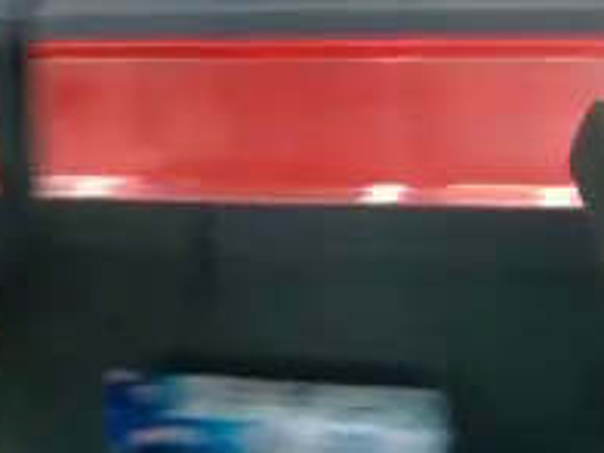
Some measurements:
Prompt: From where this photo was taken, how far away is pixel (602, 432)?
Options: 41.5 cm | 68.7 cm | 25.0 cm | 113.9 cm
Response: 68.7 cm

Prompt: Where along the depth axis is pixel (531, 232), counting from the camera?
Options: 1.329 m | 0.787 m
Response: 0.787 m

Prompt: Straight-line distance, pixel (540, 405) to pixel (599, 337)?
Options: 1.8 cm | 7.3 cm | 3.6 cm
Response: 7.3 cm

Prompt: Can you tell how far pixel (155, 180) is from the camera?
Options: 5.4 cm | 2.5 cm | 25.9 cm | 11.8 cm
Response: 25.9 cm

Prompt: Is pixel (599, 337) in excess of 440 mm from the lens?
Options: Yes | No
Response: Yes

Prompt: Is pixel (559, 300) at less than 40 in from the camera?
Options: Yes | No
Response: Yes

